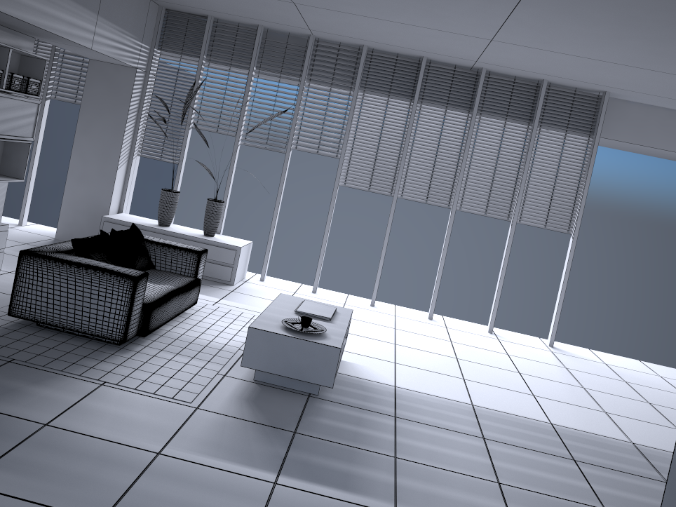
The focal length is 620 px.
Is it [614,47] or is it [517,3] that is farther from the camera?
[614,47]

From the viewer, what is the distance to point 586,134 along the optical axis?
722cm

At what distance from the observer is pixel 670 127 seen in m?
7.29

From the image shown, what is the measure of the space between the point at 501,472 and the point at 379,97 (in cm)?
477

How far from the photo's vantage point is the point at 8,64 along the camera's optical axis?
542cm

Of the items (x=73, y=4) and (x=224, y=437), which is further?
(x=73, y=4)

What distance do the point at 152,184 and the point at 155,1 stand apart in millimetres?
12069

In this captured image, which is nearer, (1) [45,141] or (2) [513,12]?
(2) [513,12]

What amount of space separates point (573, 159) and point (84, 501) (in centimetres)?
635

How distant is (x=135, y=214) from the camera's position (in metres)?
18.3

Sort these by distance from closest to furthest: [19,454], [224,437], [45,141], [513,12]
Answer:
[19,454], [224,437], [513,12], [45,141]

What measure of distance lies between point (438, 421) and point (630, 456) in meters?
1.40

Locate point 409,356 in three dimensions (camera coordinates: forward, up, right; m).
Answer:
(5.81, -0.94, 0.66)

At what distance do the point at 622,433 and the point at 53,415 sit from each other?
4075mm

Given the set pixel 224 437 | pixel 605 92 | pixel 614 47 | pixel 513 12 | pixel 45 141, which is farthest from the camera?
pixel 45 141

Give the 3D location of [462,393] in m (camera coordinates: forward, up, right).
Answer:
(5.10, -1.11, 1.00)

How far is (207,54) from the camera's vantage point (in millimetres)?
7512

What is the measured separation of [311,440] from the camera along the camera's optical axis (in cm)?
372

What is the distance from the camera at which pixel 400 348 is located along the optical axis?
237 inches

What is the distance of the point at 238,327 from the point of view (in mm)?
5583

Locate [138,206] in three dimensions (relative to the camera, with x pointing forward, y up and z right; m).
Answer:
(18.30, 1.40, -5.92)

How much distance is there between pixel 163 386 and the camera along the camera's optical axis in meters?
4.01

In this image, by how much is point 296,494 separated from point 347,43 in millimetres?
5610
